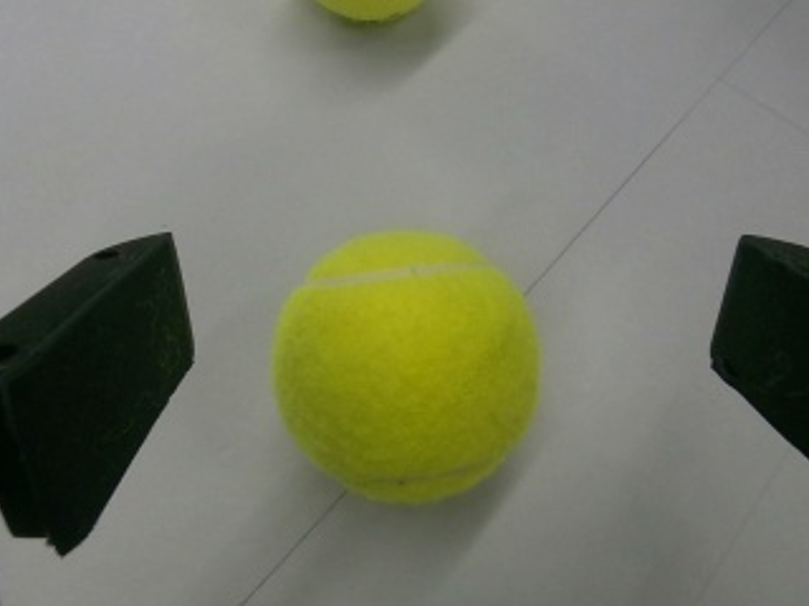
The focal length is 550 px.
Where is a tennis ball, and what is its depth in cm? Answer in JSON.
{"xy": [408, 359], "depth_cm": 10.7}
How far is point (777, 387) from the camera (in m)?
0.079
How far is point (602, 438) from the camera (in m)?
0.163
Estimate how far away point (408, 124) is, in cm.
20.4
